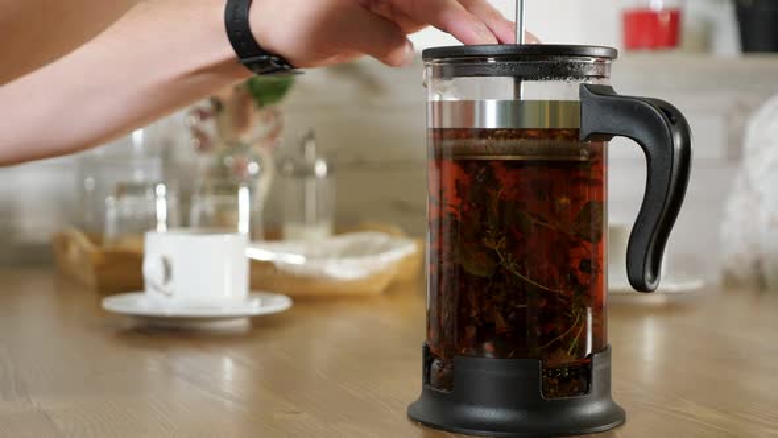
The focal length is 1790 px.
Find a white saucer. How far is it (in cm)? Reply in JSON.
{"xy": [195, 312], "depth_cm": 136.0}
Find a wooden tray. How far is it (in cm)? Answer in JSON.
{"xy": [264, 276], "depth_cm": 158.3}
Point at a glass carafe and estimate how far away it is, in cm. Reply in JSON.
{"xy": [536, 206], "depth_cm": 98.6}
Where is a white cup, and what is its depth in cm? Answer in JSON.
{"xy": [195, 267], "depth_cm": 139.4}
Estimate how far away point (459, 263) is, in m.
1.003
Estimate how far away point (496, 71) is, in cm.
98.4
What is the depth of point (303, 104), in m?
2.062
